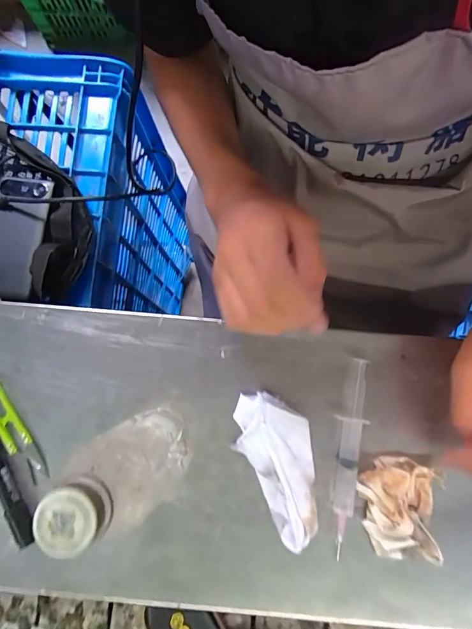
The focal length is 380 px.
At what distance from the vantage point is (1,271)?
43.7 centimetres

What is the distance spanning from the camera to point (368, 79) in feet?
0.76

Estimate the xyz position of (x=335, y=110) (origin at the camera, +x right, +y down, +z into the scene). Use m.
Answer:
(0.071, -0.146, 0.271)

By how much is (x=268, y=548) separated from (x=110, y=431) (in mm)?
171

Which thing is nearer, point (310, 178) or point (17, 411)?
point (17, 411)

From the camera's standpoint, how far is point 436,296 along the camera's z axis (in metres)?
0.48

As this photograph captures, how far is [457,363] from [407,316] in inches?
7.83

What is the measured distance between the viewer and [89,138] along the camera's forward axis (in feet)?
1.62

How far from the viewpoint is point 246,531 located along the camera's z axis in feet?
1.07

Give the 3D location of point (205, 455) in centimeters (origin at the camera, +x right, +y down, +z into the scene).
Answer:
(-2.8, 12.6, 34.0)

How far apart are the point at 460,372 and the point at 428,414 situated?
0.231 ft

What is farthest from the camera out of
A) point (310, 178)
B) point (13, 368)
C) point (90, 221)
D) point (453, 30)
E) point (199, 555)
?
point (90, 221)

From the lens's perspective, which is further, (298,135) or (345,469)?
(298,135)

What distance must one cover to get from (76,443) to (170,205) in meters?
0.60

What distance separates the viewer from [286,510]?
32.4 centimetres

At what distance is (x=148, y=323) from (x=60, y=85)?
0.38m

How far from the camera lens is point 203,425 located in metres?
0.34

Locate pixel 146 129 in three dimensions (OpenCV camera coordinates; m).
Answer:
(-0.139, -0.287, 0.587)

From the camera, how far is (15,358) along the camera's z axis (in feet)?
1.16

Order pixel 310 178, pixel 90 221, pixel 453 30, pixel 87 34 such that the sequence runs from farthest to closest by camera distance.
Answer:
pixel 87 34
pixel 90 221
pixel 310 178
pixel 453 30

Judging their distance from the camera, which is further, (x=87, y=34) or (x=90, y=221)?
(x=87, y=34)

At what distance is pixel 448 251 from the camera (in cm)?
43.1

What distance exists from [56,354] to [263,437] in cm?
20.5
